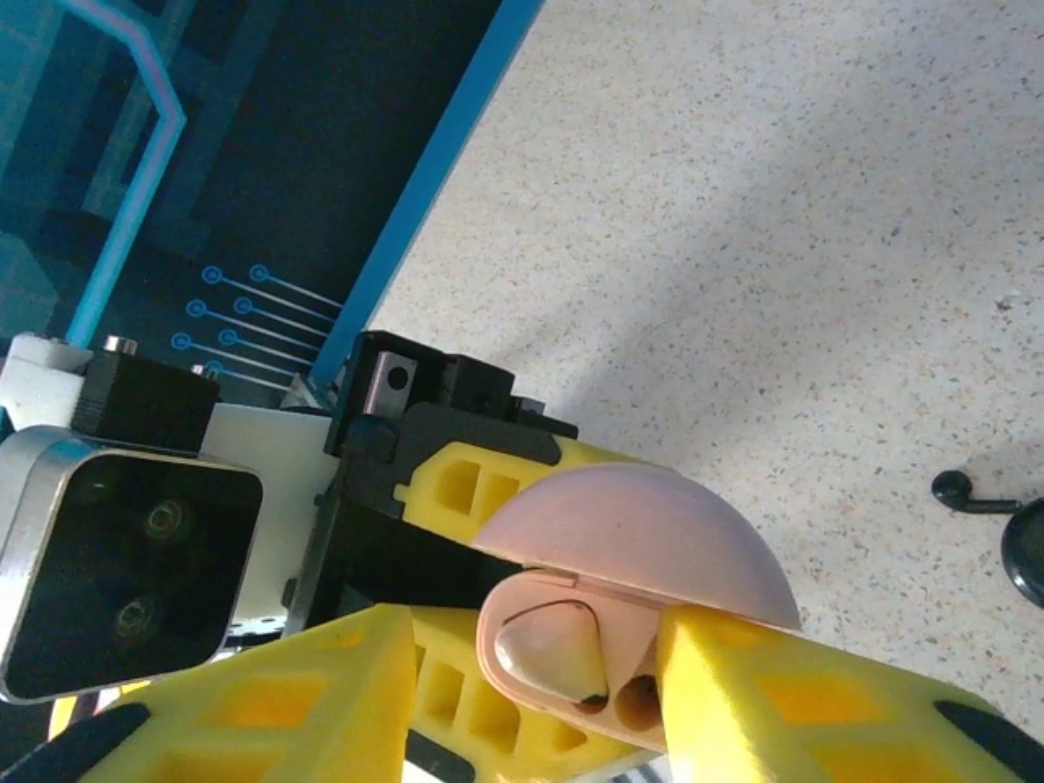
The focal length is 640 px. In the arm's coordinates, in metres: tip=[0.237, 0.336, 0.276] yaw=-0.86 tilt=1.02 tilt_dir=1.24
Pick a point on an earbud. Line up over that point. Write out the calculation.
Earbud: at (951, 488)
Going straight down, the gripper lands at: (555, 635)
Offset right in the image ~ 0.030 m
Offset up in the image ~ 0.060 m
Image right, in the arm's axes = (cos(yaw), sin(yaw)) = (cos(-0.86), sin(-0.86)) = (0.652, -0.758)
Image up, in the arm's axes = (-sin(yaw), cos(yaw)) = (0.758, 0.652)
Move = offset right * image right + offset up * image up = 0.030 * (0.652, -0.758) + 0.060 * (0.758, 0.652) = (0.065, 0.016) m
New position = tip + move = (0.237, 0.336) + (0.065, 0.016) = (0.302, 0.352) m
Length of the move = sqrt(0.065**2 + 0.016**2) = 0.067 m
Lined up before moving (within 0.02 m)? 0.067 >= 0.02, so no
